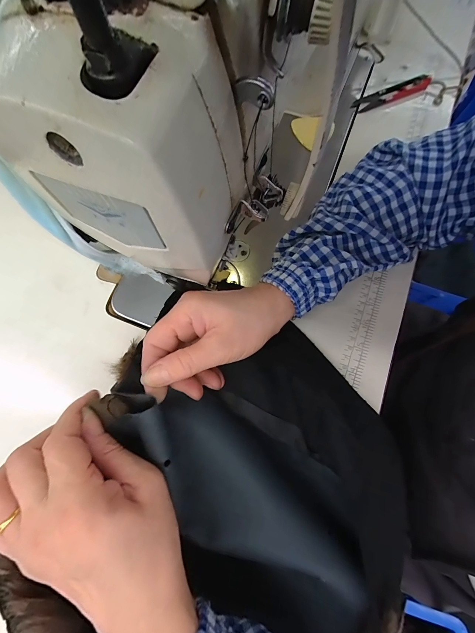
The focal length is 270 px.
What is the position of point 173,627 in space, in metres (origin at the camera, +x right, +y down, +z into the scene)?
(-0.034, 0.166, 0.142)

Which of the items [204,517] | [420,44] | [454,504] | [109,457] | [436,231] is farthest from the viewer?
[420,44]

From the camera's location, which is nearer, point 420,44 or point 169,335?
point 169,335

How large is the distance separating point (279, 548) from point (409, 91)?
0.54 m

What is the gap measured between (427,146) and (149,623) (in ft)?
1.32

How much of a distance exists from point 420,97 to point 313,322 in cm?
35.3

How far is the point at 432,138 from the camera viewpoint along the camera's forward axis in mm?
251

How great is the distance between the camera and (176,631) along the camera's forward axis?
5.57 inches

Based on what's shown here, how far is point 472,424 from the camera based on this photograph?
21.6 cm

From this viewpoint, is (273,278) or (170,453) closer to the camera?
(170,453)

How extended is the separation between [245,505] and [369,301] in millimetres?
224

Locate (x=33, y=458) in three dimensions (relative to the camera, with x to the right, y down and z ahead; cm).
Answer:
(-12.1, 8.4, 15.7)

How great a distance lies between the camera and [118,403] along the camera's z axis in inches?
7.66

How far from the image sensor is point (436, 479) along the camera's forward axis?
0.24 metres

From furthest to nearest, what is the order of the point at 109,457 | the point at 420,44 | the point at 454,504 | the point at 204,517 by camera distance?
the point at 420,44
the point at 454,504
the point at 204,517
the point at 109,457

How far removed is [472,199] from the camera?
233 mm

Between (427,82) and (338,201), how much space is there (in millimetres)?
284

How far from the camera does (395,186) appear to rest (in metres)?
0.23

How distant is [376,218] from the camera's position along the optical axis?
23.8 centimetres

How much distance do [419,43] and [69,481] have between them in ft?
2.18

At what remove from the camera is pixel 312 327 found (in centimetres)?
27.5

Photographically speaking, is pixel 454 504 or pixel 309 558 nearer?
pixel 309 558

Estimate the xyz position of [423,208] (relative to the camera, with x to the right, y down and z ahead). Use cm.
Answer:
(16.9, -9.8, 24.1)
